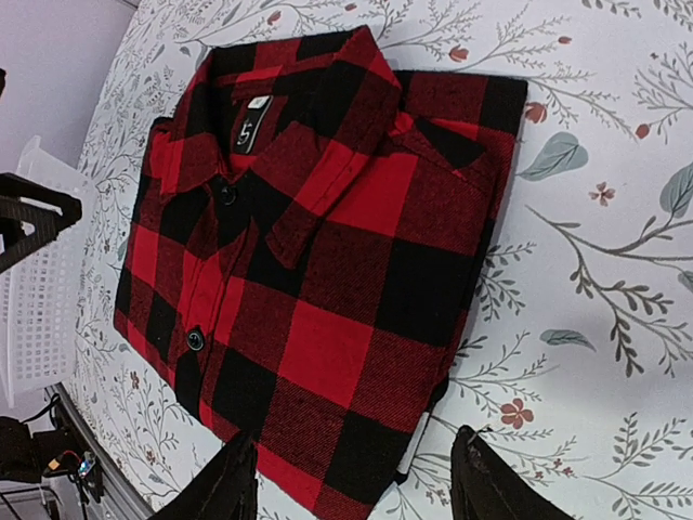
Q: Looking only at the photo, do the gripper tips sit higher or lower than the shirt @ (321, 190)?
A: Lower
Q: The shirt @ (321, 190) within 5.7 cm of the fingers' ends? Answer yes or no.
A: No
